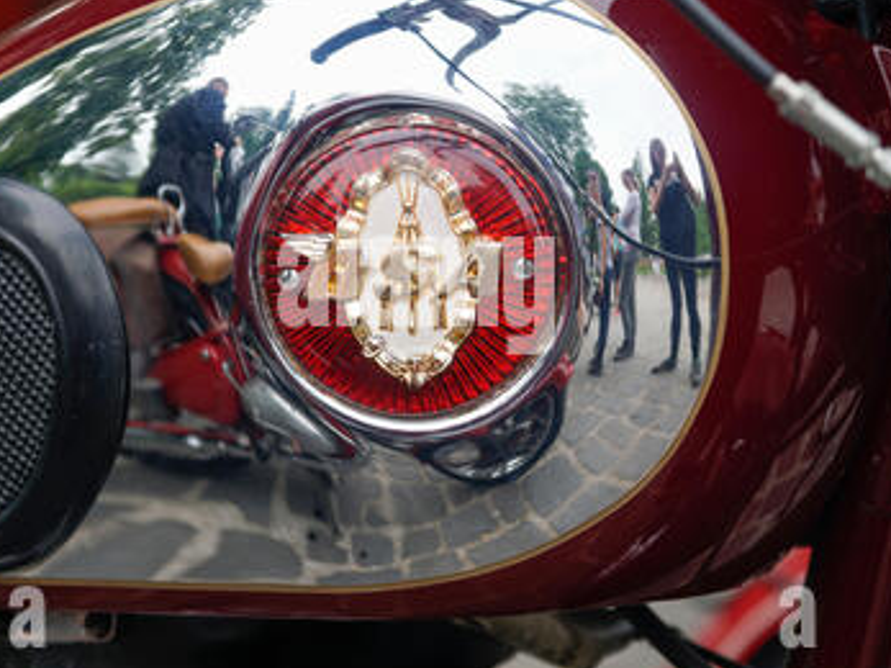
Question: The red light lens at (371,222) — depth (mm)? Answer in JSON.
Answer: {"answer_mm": 519}

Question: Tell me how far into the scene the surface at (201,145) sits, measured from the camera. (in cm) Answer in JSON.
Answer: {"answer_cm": 54}

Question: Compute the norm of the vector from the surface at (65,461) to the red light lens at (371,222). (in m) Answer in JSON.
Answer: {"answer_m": 0.11}

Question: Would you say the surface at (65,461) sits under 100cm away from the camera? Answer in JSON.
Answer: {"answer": true}

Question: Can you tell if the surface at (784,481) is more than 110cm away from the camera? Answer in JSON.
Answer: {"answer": false}

